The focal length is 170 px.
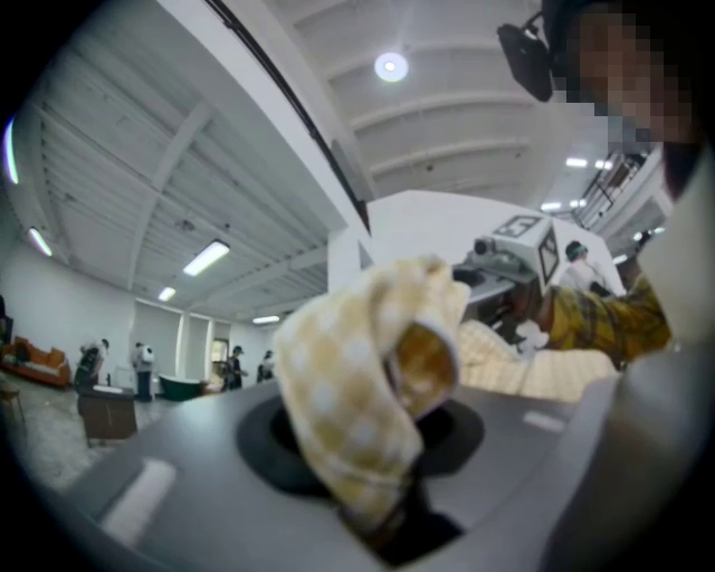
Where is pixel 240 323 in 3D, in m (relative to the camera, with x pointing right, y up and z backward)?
(-4.370, -1.381, -5.431)

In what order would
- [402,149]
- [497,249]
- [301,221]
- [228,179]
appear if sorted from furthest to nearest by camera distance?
[402,149], [301,221], [228,179], [497,249]

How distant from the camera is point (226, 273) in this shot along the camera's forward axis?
104.38 inches

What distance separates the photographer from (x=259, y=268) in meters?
2.668

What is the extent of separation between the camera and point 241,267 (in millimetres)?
2562

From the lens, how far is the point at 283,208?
5.165 feet

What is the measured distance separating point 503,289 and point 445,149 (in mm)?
6033

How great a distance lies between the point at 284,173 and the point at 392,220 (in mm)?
1972

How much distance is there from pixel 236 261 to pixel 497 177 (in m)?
8.303

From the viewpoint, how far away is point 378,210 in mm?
2794

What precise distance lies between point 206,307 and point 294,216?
4832mm

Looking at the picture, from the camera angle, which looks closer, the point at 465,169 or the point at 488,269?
the point at 488,269

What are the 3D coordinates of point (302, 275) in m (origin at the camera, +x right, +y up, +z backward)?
(-1.047, 0.203, -3.029)

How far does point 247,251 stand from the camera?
7.107 ft

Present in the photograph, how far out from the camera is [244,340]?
16.984 feet

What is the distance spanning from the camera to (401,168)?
181.27 inches

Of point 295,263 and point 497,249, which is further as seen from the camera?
point 295,263

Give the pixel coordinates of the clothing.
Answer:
[359, 380]
